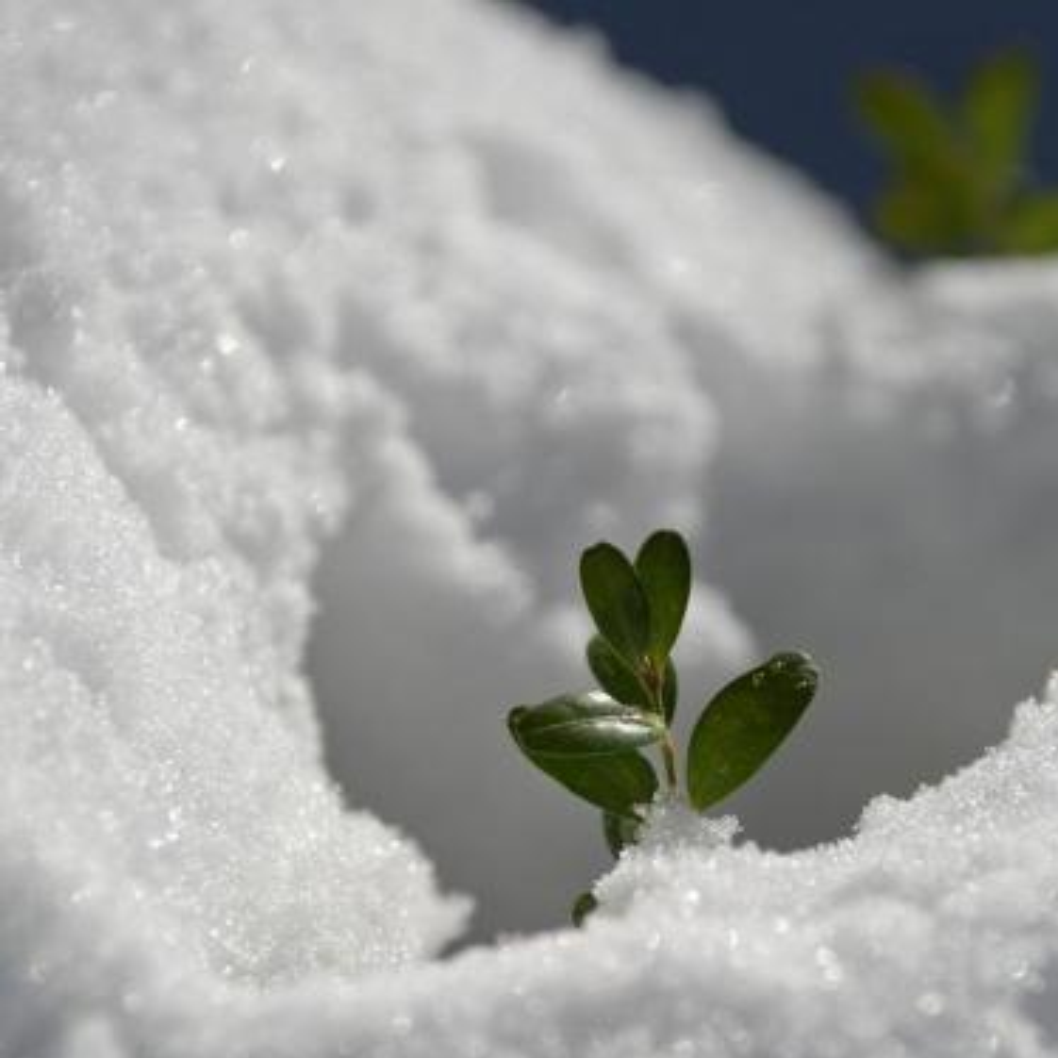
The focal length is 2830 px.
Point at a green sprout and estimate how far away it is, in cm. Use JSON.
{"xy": [649, 702], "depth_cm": 32.5}
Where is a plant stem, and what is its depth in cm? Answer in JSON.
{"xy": [666, 734], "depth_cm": 32.1}
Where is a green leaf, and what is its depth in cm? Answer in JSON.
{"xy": [748, 725], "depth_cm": 32.0}
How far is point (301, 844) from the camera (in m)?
0.316
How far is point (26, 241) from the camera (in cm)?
34.0
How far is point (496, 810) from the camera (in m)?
0.367
